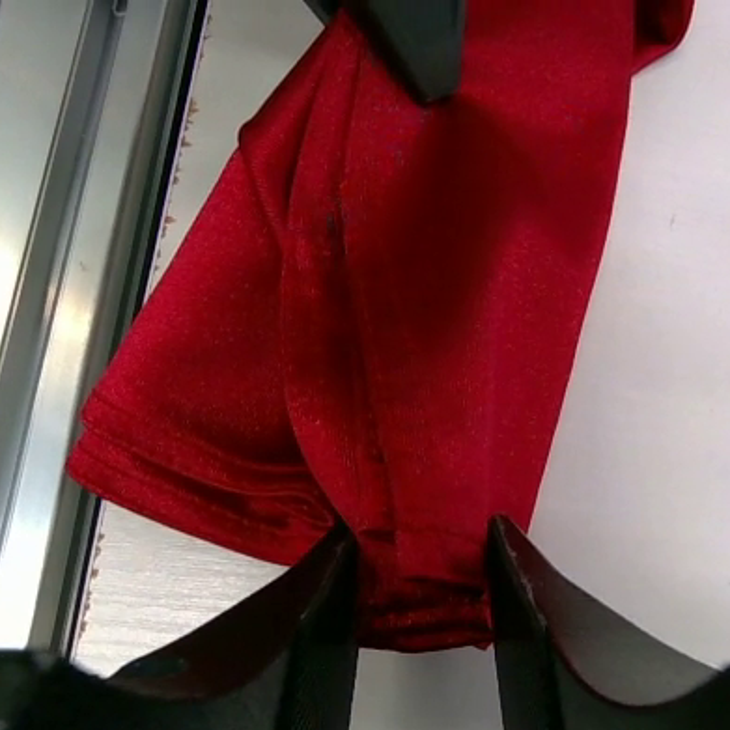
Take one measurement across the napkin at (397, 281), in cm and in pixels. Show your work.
True span ≈ 8.4 cm
Edge pixels: (197, 217), (577, 339)
Apparent span = √((577 − 197)² + (339 − 217)²) = 399 px
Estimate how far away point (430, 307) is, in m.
0.138
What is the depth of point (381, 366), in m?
0.134
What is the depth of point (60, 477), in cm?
15.8
